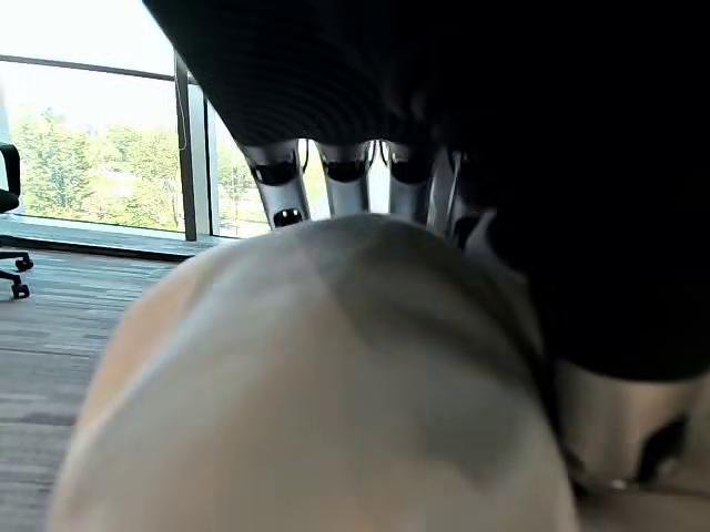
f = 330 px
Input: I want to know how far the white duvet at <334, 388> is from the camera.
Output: 2.4 in.
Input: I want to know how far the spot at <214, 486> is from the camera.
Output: 2.1 in.
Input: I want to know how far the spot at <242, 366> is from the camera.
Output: 2.5 in.
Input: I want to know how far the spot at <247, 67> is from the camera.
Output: 2.8 in.
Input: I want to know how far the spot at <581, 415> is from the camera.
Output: 2.6 in.
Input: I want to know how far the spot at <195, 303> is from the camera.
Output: 3.2 in.
